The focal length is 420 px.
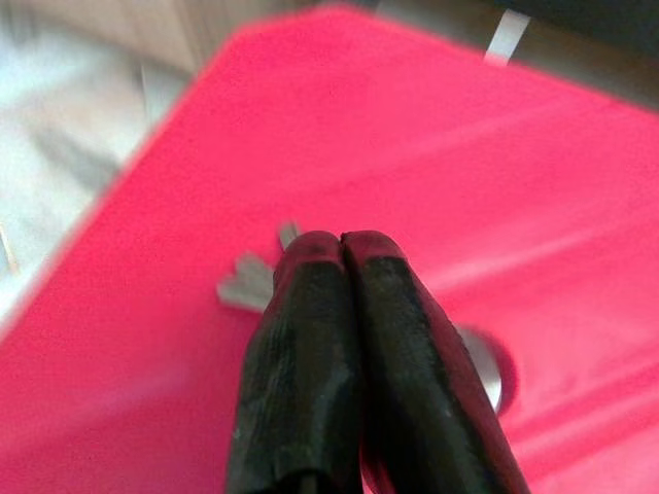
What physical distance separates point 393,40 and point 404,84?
0.028 meters

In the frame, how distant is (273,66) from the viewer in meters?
0.180

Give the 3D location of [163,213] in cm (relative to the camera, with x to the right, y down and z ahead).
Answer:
(-5.7, -1.0, 14.4)

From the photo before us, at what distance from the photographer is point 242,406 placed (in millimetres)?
56

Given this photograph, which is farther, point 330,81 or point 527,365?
point 330,81

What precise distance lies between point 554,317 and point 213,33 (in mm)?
582

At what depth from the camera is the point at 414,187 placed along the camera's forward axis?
148 mm

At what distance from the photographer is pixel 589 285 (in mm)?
129

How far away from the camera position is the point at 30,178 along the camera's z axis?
66.2 cm

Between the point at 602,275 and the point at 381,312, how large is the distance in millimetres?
107

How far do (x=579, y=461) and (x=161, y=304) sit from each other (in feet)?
0.409

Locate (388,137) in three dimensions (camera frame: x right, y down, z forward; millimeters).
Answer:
(25, -41, 162)

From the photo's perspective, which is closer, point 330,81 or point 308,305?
point 308,305

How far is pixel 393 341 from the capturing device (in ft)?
0.189

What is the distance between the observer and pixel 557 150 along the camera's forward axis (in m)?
0.157

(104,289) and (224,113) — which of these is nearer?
(104,289)

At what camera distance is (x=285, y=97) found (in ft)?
0.566
